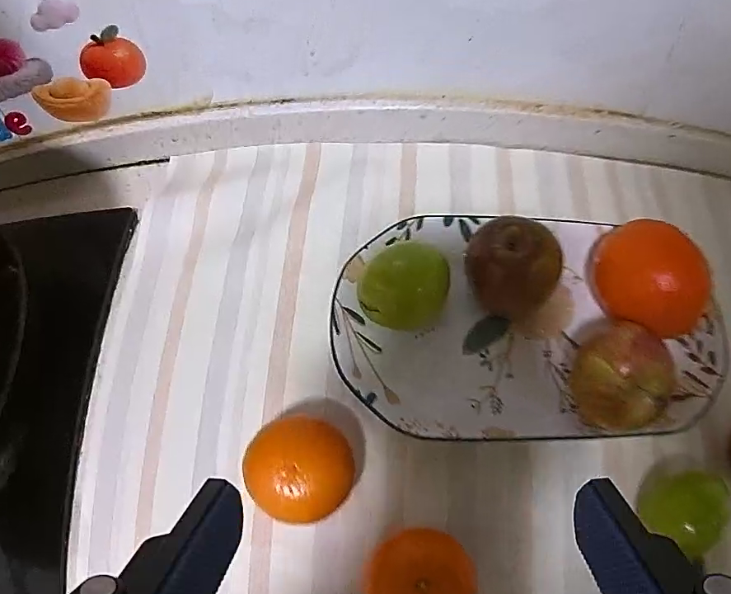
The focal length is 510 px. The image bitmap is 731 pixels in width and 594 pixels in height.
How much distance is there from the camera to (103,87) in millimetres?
376

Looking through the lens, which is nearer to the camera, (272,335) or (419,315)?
(419,315)

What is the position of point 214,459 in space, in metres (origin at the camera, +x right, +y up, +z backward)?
(-0.101, -0.105, -0.310)

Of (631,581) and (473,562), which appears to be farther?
(473,562)

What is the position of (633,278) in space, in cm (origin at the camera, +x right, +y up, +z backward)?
(16.4, 1.4, -27.9)

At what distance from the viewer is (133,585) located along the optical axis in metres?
0.069

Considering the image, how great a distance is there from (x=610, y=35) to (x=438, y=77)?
0.139 metres

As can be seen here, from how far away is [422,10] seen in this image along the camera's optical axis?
31.7 cm

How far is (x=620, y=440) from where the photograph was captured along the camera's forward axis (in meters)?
0.294

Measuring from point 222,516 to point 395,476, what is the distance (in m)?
0.216

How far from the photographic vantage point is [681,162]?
0.394m

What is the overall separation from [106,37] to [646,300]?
438 mm

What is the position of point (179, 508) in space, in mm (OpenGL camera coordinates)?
(-126, -136, -296)

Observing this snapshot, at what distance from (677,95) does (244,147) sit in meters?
0.382

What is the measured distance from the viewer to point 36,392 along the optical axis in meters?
0.335

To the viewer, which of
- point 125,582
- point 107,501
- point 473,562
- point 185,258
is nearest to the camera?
point 125,582

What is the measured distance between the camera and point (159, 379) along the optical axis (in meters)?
0.339

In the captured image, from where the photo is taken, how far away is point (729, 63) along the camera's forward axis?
29.9 cm

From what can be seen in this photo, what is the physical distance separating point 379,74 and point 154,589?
0.382 metres

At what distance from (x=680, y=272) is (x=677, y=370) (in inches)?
3.16

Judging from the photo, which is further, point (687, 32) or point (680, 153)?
point (680, 153)

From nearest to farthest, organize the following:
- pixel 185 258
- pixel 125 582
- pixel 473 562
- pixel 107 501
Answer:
pixel 125 582 < pixel 473 562 < pixel 107 501 < pixel 185 258

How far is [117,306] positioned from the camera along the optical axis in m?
0.370
